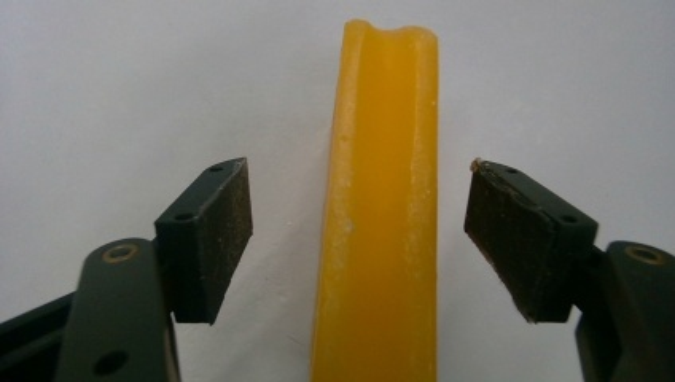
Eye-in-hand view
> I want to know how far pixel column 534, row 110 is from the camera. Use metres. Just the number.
0.176
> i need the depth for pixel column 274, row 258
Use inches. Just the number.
5.9
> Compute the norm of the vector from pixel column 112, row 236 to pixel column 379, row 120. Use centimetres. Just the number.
12.5
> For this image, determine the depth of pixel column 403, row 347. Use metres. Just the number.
0.089
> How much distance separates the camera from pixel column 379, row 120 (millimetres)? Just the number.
105
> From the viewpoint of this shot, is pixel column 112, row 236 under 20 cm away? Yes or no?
Yes.
